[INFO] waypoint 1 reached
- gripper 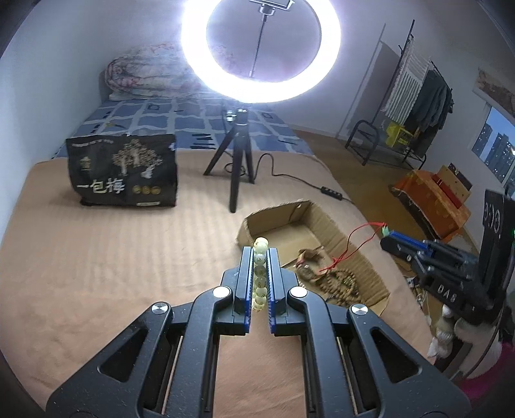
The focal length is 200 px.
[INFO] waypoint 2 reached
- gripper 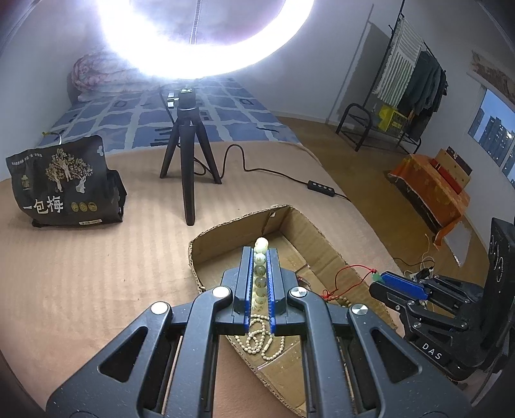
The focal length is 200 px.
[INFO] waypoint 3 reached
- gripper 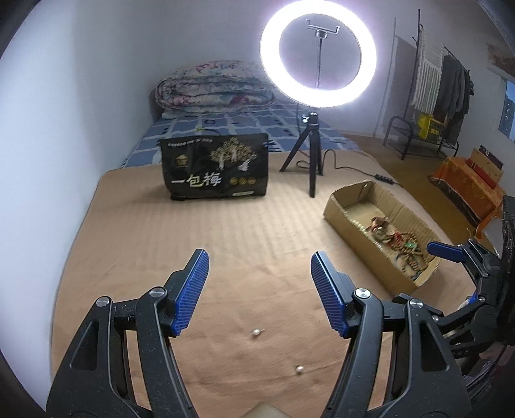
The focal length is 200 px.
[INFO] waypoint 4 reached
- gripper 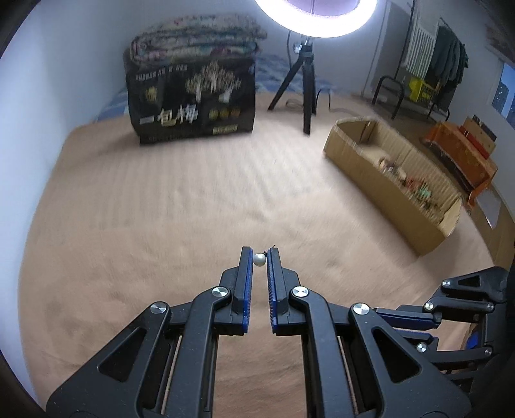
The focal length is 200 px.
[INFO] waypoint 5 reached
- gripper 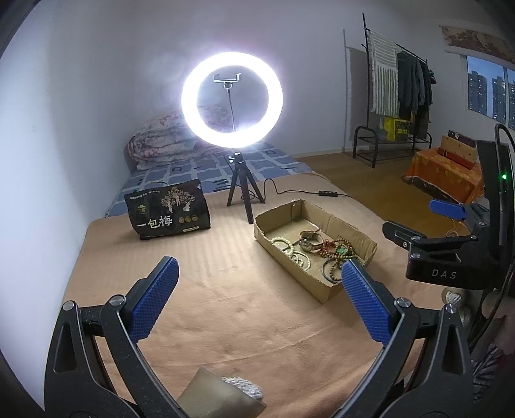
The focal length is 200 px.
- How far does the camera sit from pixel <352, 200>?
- 656 millimeters.
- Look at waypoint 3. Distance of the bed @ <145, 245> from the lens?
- 339 millimeters.
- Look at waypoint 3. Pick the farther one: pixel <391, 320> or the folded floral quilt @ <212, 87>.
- The folded floral quilt @ <212, 87>.
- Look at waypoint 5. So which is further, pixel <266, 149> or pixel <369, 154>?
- Pixel <369, 154>.
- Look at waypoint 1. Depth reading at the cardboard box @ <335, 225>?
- 367 millimeters.
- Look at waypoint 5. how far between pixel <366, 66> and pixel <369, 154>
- 1171 millimeters.
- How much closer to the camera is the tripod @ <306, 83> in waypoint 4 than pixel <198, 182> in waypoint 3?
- 78 millimeters.
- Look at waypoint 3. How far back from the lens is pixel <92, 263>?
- 281 millimeters.
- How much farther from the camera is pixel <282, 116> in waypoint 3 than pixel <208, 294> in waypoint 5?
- 742 millimeters.
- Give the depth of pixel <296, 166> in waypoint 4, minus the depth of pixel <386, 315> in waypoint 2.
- 125 millimeters.
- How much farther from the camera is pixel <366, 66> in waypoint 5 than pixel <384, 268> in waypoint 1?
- 1381 millimeters.
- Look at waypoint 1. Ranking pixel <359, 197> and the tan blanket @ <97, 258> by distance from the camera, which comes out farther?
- Pixel <359, 197>.
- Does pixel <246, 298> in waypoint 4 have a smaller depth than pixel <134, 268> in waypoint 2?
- Yes.
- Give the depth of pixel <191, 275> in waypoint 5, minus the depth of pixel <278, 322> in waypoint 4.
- 347 millimeters.
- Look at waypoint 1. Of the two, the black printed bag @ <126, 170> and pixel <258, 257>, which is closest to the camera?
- Pixel <258, 257>.
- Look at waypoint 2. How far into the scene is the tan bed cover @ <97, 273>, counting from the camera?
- 201 millimeters.
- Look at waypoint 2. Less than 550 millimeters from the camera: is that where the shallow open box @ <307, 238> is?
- Yes.
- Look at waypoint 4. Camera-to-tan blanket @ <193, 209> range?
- 248 millimeters.
